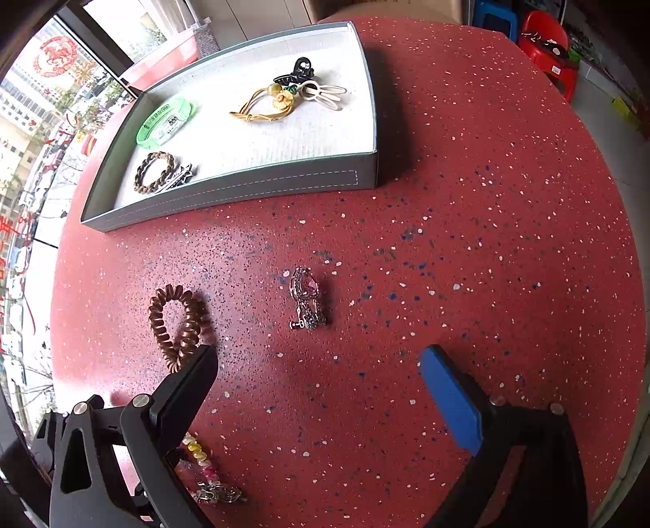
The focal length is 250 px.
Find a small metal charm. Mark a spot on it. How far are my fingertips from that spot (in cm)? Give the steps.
Where the fingertips would meet: at (320, 346), depth ~ 12.9 cm
Small metal charm: at (303, 288), depth ~ 12.9 cm
Ahead = object depth - fingertip depth = 12.9 - 12.9 = 0.0 cm
Right of the fingertips ~ -0.9 cm
Down from the fingertips ~ -3.1 cm
Straight-line distance = sqrt(ahead**2 + right**2 + down**2) = sqrt(0.0**2 + (-0.9)**2 + (-3.1)**2) = 3.2 cm
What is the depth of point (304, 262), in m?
0.14
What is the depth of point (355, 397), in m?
0.12
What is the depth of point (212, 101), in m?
0.20
